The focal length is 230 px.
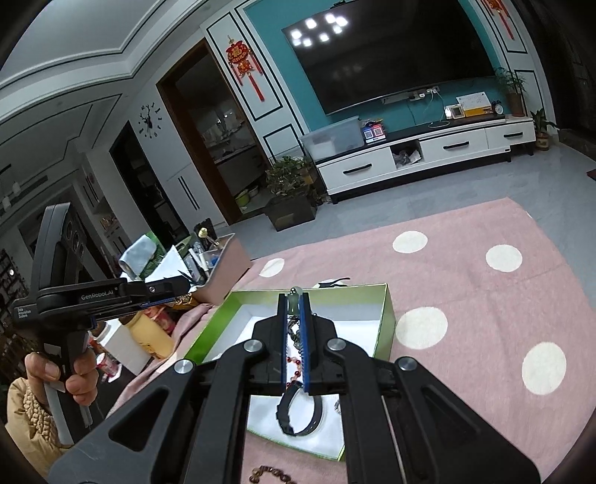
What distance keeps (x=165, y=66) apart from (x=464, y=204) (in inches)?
126.81

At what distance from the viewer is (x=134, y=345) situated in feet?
1.35

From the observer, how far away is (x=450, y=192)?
128.0 centimetres

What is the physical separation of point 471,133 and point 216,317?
191.8 centimetres

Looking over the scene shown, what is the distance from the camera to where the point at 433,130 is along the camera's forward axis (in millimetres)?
1321

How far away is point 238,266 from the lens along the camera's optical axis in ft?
1.93

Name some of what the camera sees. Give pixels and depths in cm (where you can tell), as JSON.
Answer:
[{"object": "pale green pendant", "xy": [295, 301]}, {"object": "bead chain", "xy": [294, 366]}, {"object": "box", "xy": [387, 309], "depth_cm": 24.0}]

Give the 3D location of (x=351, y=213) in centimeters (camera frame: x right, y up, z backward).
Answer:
(41.9, 20.6, -165.0)

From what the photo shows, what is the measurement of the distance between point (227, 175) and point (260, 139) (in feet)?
4.09

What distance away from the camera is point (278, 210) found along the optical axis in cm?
187.2

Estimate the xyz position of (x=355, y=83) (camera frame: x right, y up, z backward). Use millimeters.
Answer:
(498, 1294, -1503)

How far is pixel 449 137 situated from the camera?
1.29 metres

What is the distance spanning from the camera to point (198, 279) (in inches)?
21.04

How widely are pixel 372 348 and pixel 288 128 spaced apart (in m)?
2.04

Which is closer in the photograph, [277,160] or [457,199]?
[457,199]

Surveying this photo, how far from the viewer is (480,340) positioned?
0.19 m

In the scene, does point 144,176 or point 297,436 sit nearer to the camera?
point 297,436

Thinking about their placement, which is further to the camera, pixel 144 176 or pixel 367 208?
pixel 144 176
